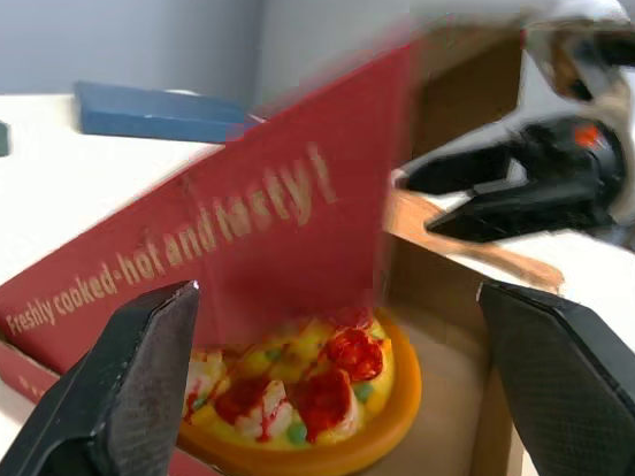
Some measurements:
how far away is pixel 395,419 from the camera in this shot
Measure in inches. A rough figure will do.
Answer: Roughly 9in.
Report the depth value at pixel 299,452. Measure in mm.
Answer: 190mm or so.
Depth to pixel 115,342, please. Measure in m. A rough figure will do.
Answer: About 0.07m from the camera.
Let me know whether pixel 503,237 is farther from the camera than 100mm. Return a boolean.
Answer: True
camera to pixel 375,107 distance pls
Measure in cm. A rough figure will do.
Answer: Maybe 9cm.
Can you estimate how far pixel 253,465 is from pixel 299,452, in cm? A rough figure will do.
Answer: Estimated: 2cm.
